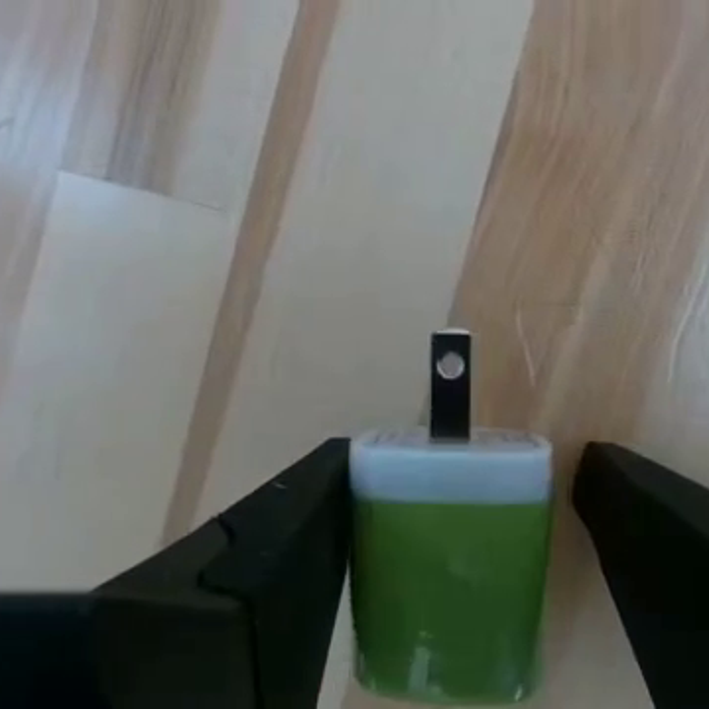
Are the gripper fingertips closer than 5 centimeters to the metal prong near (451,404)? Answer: Yep
